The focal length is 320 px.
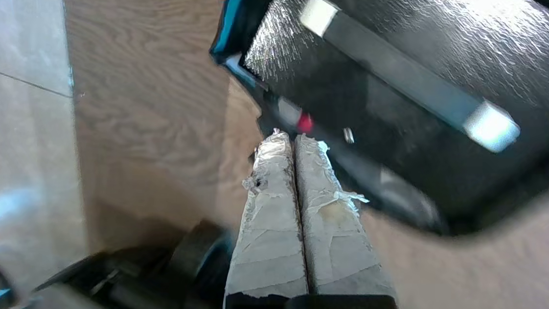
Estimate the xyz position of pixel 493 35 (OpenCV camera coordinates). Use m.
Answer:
(0.149, -0.081, 0.218)

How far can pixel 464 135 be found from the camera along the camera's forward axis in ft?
0.796

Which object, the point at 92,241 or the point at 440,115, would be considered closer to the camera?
the point at 440,115

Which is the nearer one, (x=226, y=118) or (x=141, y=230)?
(x=226, y=118)

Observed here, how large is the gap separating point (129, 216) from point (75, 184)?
149mm

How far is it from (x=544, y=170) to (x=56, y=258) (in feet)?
3.331

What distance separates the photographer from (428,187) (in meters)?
0.268

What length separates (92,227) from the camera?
719mm

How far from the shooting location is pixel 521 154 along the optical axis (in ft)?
0.768

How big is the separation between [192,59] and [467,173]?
15.17 inches

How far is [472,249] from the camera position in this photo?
1.331 ft

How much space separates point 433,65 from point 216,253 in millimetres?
424

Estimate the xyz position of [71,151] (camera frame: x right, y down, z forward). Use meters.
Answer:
(-0.426, -0.006, 0.641)

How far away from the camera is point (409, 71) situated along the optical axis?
0.235 m

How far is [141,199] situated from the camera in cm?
61.7

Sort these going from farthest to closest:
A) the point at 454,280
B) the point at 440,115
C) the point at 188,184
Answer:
1. the point at 188,184
2. the point at 454,280
3. the point at 440,115

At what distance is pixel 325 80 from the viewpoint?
26.7 cm

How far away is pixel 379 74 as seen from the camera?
243 mm

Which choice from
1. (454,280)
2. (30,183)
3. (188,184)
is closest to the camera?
(454,280)

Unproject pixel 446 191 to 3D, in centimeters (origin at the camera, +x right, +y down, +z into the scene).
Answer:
(14.3, 3.1, 26.4)

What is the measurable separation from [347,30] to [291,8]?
0.051 meters

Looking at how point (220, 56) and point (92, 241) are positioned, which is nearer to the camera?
point (220, 56)

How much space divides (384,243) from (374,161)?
223mm
